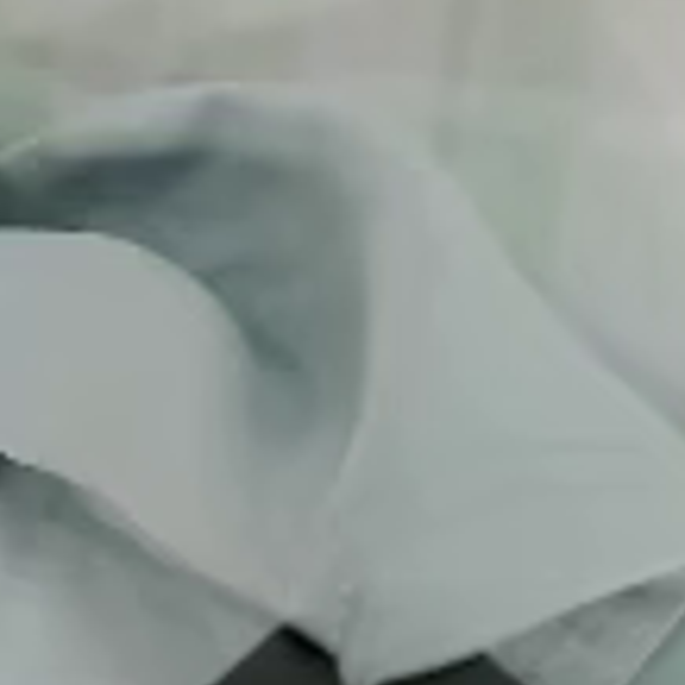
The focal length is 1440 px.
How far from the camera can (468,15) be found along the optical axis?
0.366 metres

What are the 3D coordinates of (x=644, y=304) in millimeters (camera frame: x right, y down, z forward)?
(76, -9, 363)

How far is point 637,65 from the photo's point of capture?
0.351 metres

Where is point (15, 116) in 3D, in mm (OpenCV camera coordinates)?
(-96, -67, 425)

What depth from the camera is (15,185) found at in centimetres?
41.7

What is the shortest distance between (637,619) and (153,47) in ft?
0.667

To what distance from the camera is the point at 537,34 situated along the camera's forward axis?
360 mm

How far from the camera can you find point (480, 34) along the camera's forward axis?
365mm

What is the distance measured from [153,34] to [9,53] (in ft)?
0.160

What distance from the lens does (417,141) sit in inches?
14.82

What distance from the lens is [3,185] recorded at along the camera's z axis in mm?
419

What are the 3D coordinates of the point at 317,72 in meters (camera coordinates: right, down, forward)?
(-0.007, -0.072, 0.384)

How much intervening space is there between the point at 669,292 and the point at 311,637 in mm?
210

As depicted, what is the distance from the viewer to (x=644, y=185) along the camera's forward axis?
14.04 inches

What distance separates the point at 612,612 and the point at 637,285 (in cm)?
8.6

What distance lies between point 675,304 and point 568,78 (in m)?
0.062

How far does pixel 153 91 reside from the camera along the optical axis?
40.0 centimetres

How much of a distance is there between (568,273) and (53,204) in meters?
0.149
